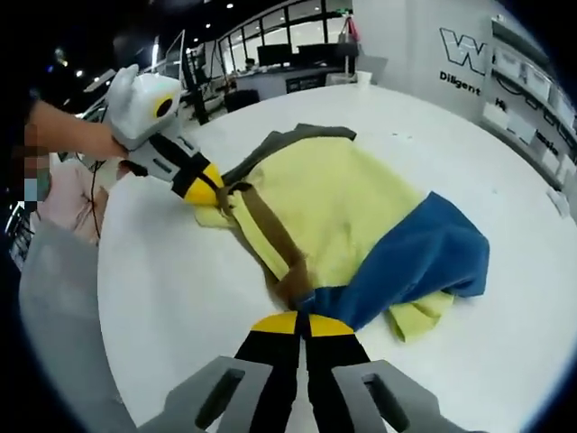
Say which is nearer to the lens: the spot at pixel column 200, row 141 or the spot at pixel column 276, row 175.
the spot at pixel column 276, row 175
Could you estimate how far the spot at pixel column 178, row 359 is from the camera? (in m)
approximately 0.110 m
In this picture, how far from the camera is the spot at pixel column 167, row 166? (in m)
approximately 0.166 m
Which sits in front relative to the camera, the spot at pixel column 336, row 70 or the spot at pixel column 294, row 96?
the spot at pixel column 294, row 96
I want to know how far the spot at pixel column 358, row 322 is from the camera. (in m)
approximately 0.112 m
